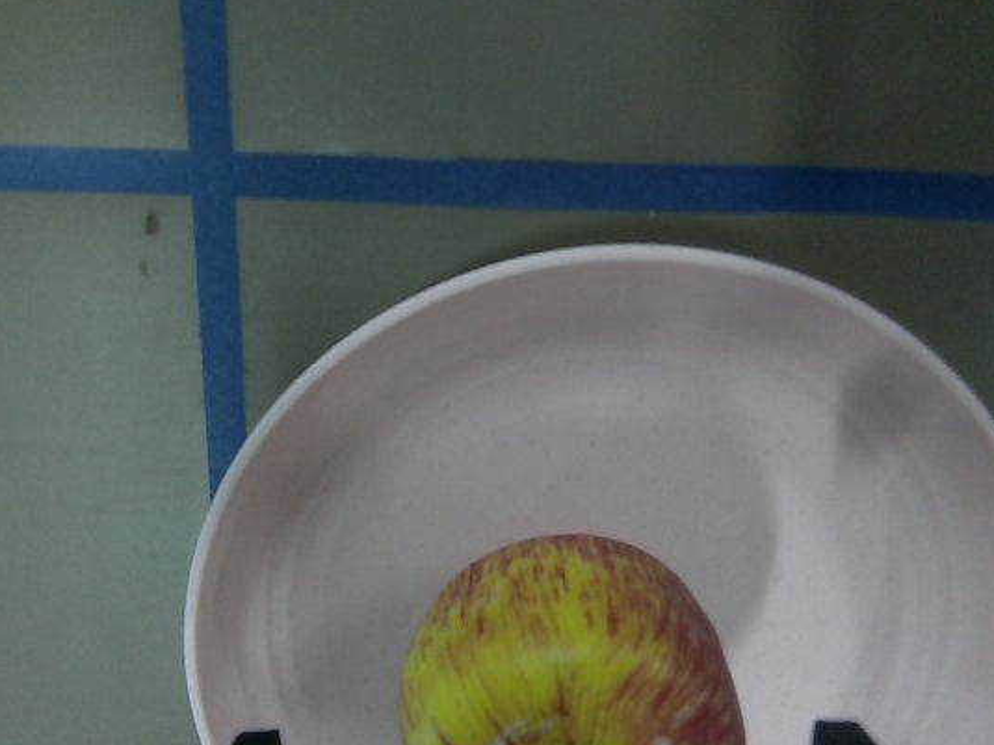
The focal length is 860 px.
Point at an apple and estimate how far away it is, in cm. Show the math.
Pixel: (573, 729)
Endpoints: (402, 707), (738, 707)
Size in pixels = 738 - 402 = 336 px
Real size ≈ 6.3 cm
Depth = focal length * real size / size in pixels = 860 * 6.3 / 336 = 16.1 cm
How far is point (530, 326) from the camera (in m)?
0.19
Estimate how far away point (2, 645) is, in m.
0.23
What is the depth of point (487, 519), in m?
0.21
